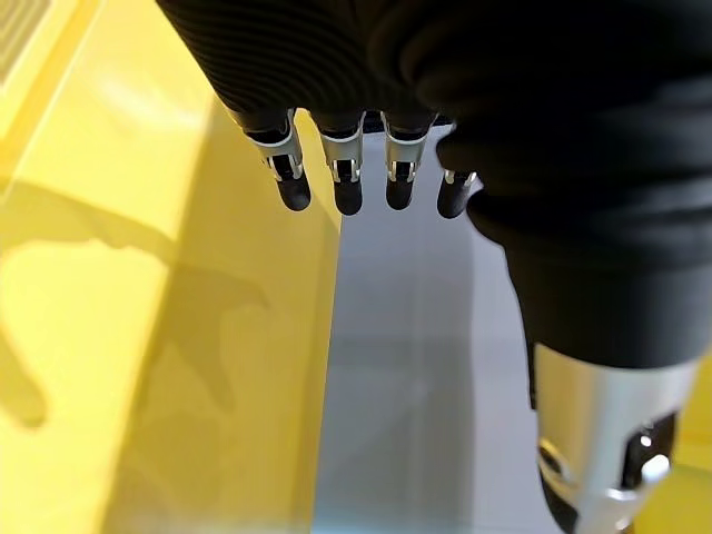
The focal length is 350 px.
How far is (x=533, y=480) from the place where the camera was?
63.2 centimetres

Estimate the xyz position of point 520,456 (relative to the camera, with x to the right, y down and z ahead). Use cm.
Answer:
(28.9, 31.4, 64.7)

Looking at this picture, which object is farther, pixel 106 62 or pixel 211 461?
pixel 211 461

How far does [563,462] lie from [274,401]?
30.6cm

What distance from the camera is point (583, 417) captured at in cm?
6.1

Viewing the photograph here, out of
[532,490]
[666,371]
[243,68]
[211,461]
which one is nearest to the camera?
[666,371]

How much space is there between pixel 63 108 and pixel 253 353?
20.4 cm

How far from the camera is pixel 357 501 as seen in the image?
65.1cm

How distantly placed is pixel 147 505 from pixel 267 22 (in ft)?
0.81

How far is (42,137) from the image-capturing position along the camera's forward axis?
6.11 inches

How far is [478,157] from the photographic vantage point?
6.0 centimetres

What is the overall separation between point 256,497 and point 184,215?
0.798ft

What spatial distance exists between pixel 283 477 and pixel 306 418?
0.07m

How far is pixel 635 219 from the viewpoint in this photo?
48mm

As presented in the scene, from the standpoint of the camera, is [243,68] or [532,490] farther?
[532,490]

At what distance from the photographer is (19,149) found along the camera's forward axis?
0.481 ft

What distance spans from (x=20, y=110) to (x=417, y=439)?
0.69 m

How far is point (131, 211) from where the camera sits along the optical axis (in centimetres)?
19.8

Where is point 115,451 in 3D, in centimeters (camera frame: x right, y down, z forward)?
(-13.2, 8.7, 18.5)

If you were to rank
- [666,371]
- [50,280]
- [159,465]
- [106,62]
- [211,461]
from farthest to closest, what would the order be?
[211,461]
[159,465]
[106,62]
[50,280]
[666,371]

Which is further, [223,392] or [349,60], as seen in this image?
[223,392]

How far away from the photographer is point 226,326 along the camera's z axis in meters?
0.27

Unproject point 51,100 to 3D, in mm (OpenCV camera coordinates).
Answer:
(-143, -86, 159)
